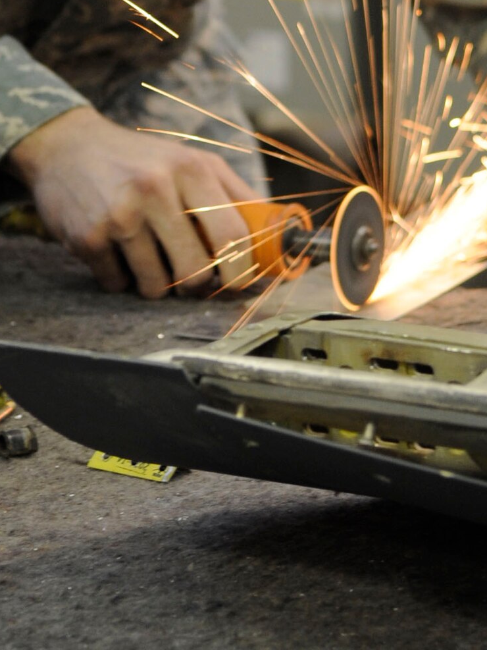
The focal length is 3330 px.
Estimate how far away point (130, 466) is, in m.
1.665
